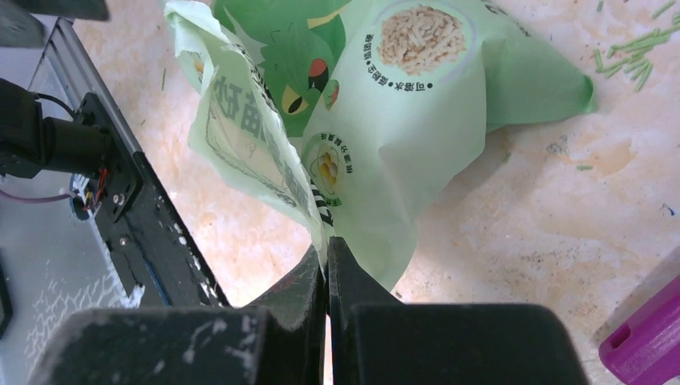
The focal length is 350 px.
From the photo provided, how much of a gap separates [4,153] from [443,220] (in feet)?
1.362

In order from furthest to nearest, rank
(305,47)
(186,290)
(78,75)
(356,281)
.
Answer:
(78,75)
(186,290)
(305,47)
(356,281)

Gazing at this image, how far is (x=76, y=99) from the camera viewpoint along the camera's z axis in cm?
51.8

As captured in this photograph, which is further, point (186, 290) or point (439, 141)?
point (186, 290)

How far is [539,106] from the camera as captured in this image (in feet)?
0.582

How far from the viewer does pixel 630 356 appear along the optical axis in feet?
0.509

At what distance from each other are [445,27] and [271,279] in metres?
0.229

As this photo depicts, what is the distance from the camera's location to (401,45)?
0.159 meters

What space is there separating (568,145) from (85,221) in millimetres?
546

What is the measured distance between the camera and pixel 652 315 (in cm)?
15.4

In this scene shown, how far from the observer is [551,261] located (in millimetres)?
191

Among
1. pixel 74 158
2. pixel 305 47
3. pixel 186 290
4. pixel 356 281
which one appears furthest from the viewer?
pixel 74 158

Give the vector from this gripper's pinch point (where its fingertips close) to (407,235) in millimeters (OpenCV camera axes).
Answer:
(36, -1, 14)

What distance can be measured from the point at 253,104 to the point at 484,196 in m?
0.147

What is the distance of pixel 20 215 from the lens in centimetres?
58.2

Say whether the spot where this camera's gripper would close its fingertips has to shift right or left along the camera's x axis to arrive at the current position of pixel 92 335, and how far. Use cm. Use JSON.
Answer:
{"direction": "left", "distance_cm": 1.9}

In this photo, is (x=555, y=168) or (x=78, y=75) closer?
(x=555, y=168)

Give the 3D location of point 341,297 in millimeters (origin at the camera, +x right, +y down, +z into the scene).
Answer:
(0, 24, 82)

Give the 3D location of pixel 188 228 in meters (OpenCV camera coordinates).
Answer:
(-0.157, 0.035, 0.357)

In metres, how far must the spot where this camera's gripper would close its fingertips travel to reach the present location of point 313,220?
0.021

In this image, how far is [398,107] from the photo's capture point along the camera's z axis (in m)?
0.154

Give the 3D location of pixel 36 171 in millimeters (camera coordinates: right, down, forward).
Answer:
(-333, -26, 375)

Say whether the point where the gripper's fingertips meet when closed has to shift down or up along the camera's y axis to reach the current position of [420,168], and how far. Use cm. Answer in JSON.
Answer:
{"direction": "up", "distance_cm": 3.3}

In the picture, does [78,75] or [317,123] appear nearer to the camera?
[317,123]

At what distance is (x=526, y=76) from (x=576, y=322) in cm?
13.1

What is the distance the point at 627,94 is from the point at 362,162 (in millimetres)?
147

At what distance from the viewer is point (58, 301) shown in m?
0.480
